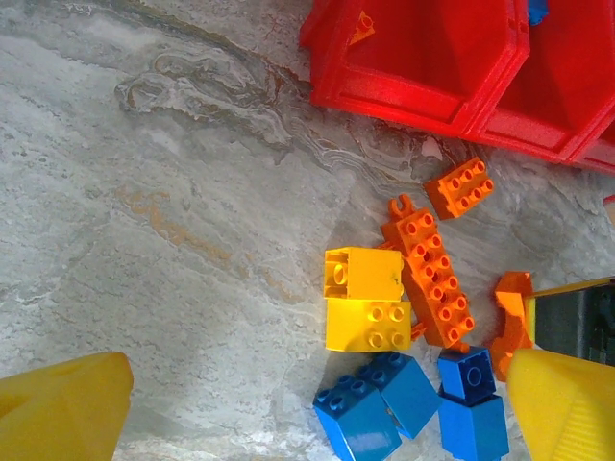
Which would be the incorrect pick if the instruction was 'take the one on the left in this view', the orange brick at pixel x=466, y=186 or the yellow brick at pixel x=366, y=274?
The orange brick
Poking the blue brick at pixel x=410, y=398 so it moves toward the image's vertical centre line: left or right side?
Right
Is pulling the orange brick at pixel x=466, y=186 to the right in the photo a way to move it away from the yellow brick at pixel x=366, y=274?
Yes
